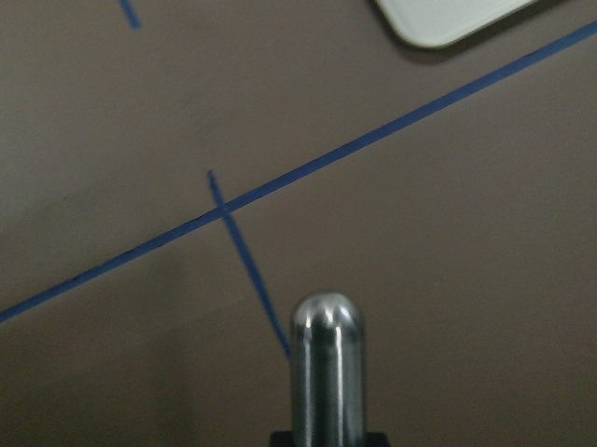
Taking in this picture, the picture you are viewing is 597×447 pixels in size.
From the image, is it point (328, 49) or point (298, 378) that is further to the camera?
point (328, 49)

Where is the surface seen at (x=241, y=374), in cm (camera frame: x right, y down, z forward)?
(-5.1, 13.2, 38.5)

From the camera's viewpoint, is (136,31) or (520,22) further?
(136,31)

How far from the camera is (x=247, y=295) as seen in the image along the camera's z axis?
1.260 ft

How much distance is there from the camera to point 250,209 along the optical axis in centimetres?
38.8

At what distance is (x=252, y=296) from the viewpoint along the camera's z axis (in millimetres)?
383

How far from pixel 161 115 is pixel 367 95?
0.19 meters

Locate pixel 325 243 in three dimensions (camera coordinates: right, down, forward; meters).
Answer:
(0.022, 0.015, 0.374)

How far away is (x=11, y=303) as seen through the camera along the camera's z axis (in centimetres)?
43.5

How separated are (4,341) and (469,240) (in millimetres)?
454

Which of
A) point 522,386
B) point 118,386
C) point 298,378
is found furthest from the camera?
point 118,386

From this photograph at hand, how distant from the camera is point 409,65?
0.36m

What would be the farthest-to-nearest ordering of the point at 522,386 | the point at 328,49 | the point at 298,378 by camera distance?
the point at 328,49 > the point at 522,386 > the point at 298,378

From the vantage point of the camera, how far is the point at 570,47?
13.29 inches

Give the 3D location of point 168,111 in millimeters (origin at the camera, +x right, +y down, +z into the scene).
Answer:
(-123, -108, 409)

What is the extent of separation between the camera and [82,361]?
414 millimetres

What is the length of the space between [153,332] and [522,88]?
0.38 m

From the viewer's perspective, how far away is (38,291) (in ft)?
1.41

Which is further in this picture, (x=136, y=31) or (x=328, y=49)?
(x=136, y=31)

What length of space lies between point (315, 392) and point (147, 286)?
1.023 feet

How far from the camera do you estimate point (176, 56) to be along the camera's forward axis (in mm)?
409

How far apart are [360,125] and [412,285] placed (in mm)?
142

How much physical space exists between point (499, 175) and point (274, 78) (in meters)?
0.21
